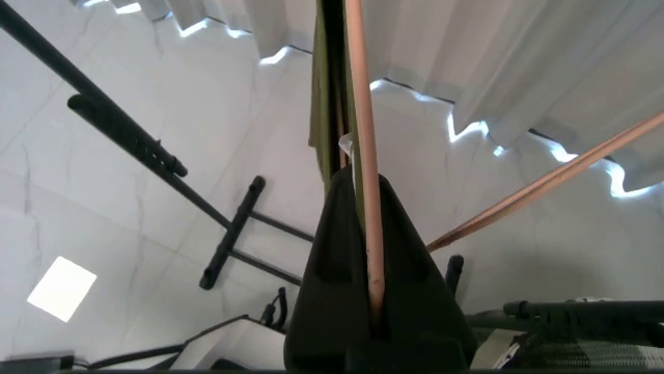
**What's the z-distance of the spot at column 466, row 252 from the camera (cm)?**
Estimated at 110.7 centimetres.

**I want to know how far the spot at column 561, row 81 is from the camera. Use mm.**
Maybe 892 millimetres.

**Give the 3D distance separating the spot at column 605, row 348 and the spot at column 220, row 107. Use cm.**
138.9 centimetres or so.

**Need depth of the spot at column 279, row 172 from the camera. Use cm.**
Estimated at 120.8 centimetres.

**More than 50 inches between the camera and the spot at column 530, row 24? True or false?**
False.

